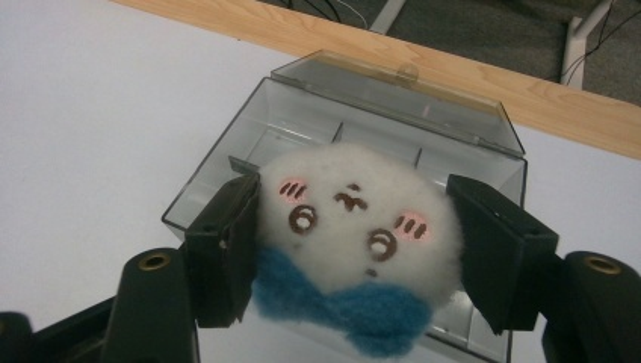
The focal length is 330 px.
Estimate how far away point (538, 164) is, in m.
0.260
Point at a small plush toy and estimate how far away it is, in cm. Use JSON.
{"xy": [359, 233], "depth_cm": 7.1}
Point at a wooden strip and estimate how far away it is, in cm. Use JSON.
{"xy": [581, 117], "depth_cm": 31.4}
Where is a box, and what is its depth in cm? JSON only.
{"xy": [330, 100], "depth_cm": 23.2}
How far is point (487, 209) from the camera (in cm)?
7.5
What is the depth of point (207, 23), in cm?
37.0
